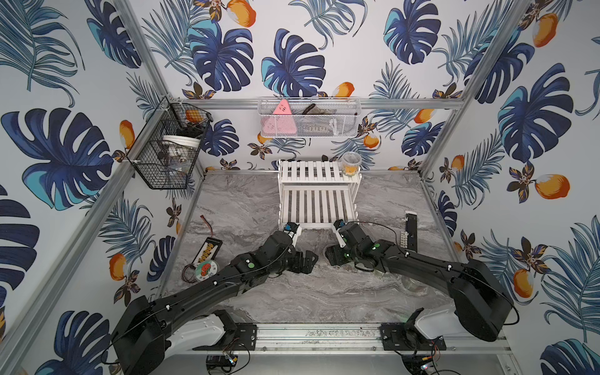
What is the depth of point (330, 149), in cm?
117.1
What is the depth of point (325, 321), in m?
0.80
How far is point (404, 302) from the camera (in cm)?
83.6
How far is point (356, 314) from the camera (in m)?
0.81
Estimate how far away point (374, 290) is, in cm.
86.3
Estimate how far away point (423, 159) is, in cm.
122.6
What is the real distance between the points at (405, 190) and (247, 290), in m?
0.93
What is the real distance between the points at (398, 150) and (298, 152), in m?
0.51
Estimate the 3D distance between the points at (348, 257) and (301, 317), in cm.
27.6
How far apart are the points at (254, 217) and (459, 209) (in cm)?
89.5
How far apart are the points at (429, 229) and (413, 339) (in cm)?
51.7
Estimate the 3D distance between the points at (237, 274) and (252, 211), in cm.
56.3
